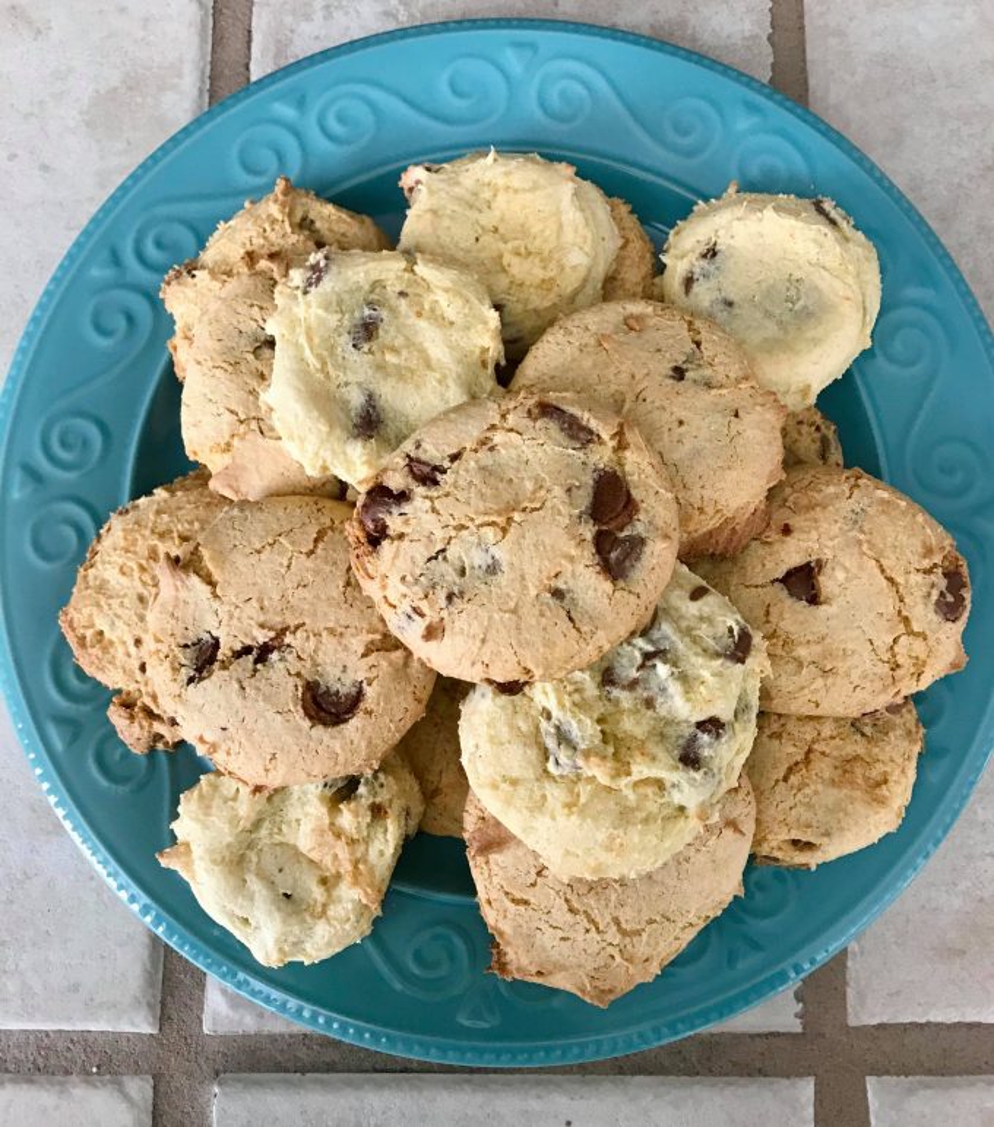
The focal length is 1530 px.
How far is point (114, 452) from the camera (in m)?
0.44
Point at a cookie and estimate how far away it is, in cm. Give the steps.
Position in the image: (516, 538)
Opposite edges: (358, 576), (671, 497)
Size in pixels = sqrt((671 - 358)^2 + (576 - 497)^2) = 323 px
True size: about 7.7 cm
Distance from the camera = focal length * true size / size in pixels = 1530 * 7.7 / 323 = 36.5 cm
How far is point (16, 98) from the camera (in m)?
0.51
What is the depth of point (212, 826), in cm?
40.7
